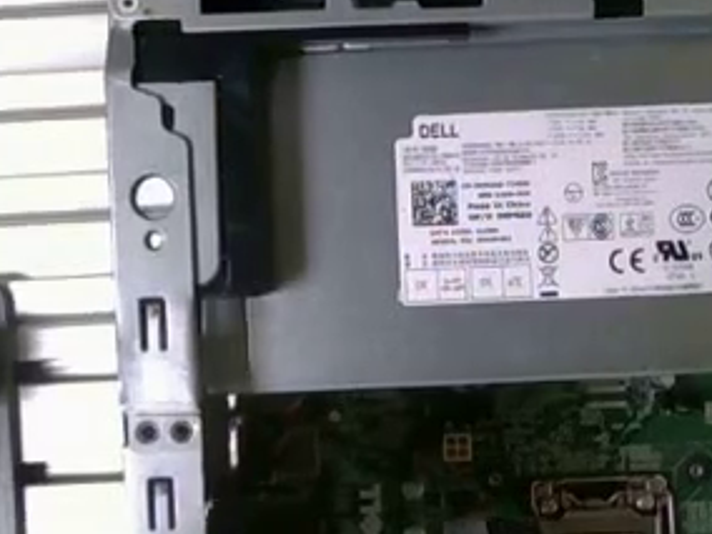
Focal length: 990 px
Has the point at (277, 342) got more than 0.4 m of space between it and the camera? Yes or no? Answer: no
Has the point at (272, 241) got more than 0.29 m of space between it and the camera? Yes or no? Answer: no
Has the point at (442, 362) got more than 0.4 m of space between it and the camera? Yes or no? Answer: no
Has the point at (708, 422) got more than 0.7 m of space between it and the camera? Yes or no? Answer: no
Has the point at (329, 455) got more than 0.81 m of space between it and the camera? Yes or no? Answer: no
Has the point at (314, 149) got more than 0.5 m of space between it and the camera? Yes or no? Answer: no
